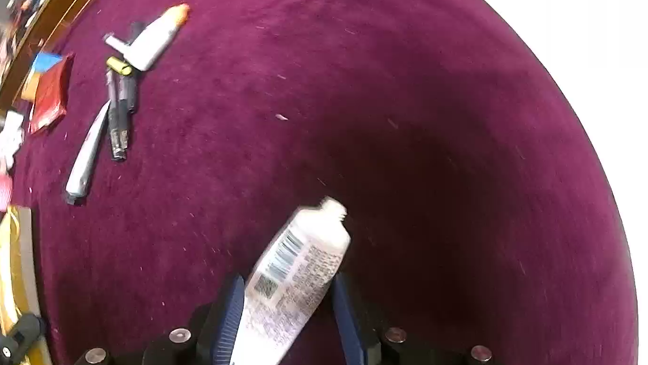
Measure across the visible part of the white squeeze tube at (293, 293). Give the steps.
Physical size ≈ 3.1 cm
Edge pixels: (254, 268), (316, 308)
Size in pixels = √((316 − 254)² + (308 − 268)²) = 74 px
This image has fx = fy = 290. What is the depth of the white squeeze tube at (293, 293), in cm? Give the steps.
Depth = focal length × physical size ÷ size in pixels = 290 × 3.1 ÷ 74 = 12.1 cm
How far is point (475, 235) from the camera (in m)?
0.104
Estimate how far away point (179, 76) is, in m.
0.203
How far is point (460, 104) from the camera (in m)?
0.112
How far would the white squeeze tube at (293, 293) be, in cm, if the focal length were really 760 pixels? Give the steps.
Depth = focal length × physical size ÷ size in pixels = 760 × 3.1 ÷ 74 = 31.8 cm
